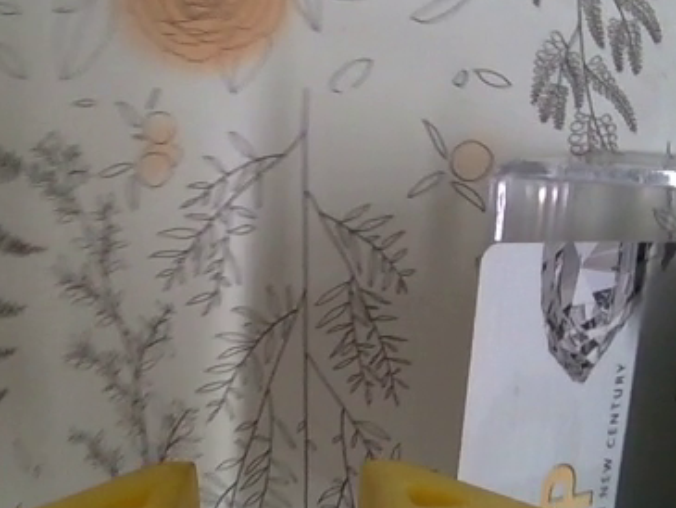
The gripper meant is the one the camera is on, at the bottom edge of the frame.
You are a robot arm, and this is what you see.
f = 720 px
How far is the cloth at x=37, y=154 from the end of the gripper fingers (millimetres)? Answer: 129 mm
